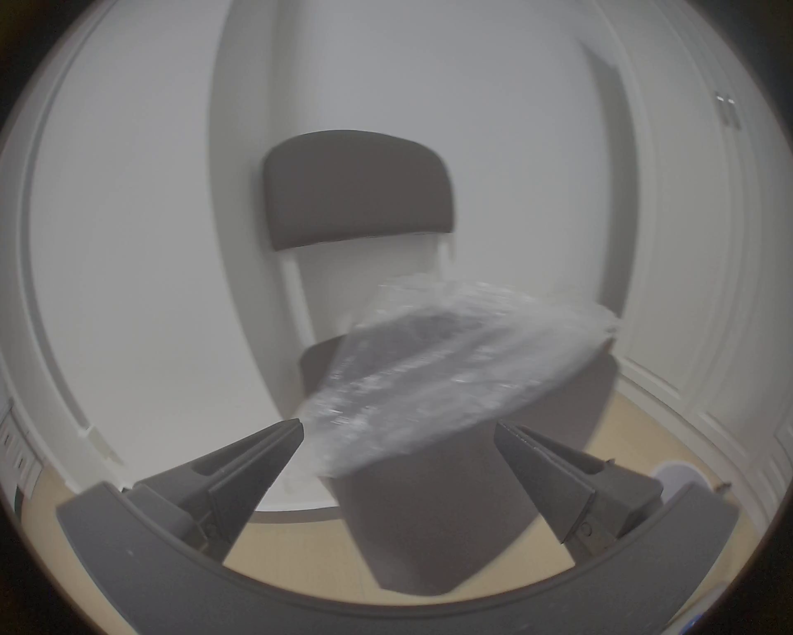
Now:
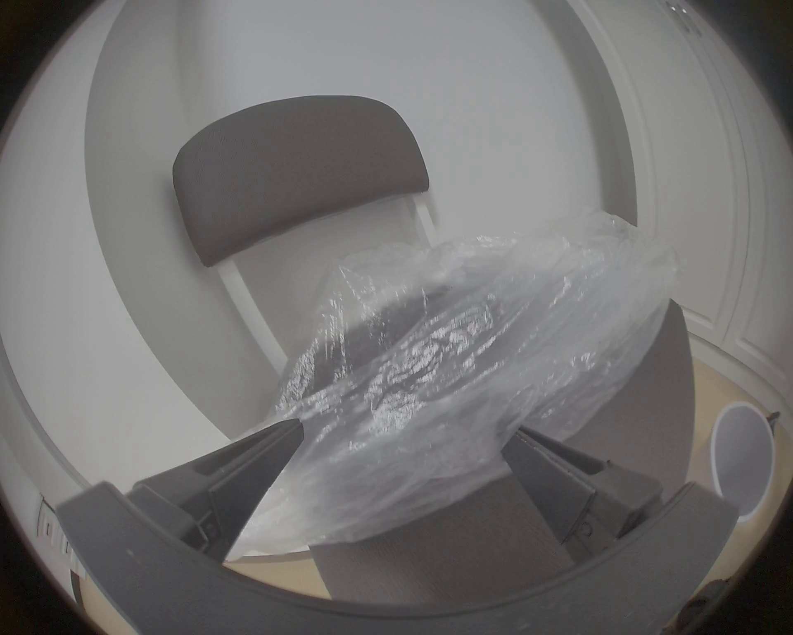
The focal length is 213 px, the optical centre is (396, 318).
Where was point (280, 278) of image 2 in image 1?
[318, 273]
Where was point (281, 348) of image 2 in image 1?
[312, 329]
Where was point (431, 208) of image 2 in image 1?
[451, 247]
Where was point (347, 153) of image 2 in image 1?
[399, 193]
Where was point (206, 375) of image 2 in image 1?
[261, 333]
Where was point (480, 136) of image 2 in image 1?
[505, 194]
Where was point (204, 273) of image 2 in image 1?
[268, 256]
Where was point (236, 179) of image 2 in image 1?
[313, 192]
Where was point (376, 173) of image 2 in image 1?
[416, 213]
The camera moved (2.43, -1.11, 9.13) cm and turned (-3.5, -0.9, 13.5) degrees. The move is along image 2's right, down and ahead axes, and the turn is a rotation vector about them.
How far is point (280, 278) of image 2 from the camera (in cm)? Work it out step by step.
In image 1: (318, 273)
Lens distortion: too large to triangulate
Depth by eye ~ 35.5 cm
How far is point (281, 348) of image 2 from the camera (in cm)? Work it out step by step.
In image 1: (312, 329)
Lens distortion: too large to triangulate
Depth by eye ~ 28.1 cm
